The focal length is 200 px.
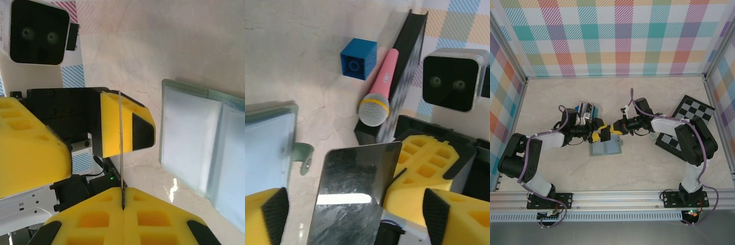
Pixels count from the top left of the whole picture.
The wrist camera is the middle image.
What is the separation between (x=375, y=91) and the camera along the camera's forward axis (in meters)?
0.351

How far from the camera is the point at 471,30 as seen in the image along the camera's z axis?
67.1 cm

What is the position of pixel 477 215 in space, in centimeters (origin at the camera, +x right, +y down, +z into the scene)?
(3.8, 3.2, 7.1)

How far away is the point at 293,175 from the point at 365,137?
183 mm

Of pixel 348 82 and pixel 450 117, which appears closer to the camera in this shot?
pixel 450 117

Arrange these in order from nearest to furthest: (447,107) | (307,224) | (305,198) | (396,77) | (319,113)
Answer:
(447,107)
(319,113)
(305,198)
(307,224)
(396,77)

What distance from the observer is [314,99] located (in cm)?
20.9

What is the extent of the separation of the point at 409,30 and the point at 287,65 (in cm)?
39.4

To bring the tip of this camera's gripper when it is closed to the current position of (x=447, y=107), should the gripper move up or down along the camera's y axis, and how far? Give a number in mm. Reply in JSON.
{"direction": "up", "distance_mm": 48}

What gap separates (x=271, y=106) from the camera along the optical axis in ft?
0.501

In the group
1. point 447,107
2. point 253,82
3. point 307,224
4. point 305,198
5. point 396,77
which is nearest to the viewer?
point 253,82

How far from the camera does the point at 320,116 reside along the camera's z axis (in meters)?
0.232

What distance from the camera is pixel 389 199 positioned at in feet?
0.373

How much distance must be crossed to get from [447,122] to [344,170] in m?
0.123

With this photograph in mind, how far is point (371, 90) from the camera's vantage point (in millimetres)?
357

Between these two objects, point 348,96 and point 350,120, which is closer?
point 348,96

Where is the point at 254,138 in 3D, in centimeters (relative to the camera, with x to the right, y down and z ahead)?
(-7.9, 1.1, 13.5)

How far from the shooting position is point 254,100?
0.135 m

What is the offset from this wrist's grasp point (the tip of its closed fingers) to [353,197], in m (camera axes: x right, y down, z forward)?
(-0.001, 0.001, 0.005)

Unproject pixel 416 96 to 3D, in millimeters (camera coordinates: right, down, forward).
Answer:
(177, -95, 738)

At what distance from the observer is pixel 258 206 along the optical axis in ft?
0.220

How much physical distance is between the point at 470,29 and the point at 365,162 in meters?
0.741

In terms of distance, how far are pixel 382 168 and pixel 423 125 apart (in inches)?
3.42

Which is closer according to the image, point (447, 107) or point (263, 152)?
point (263, 152)

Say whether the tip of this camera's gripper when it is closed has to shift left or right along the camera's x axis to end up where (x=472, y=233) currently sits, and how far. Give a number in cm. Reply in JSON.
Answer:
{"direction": "right", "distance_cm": 3.5}

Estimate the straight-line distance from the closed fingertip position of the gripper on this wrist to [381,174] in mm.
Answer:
21

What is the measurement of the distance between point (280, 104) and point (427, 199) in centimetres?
13.2
